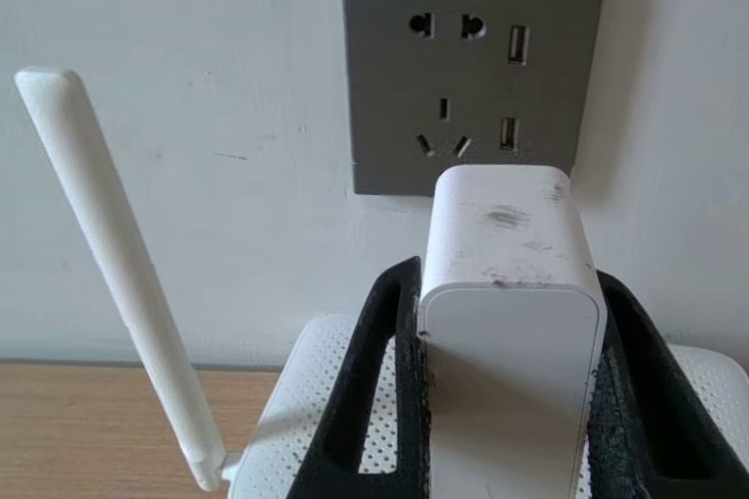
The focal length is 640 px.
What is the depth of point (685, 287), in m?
0.284
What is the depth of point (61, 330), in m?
0.302
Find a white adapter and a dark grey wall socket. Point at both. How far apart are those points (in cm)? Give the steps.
White adapter: at (511, 304), depth ≈ 9.8 cm
Dark grey wall socket: at (468, 22), depth ≈ 20.7 cm
Offset across the image ≈ 9.4 cm
Depth offset = 20.7 - 9.8 = 10.9 cm
Distance = √(offset across the image² + depth offset²) = √(9.4² + 10.9²) = 14.4 cm
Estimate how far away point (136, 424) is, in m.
0.280
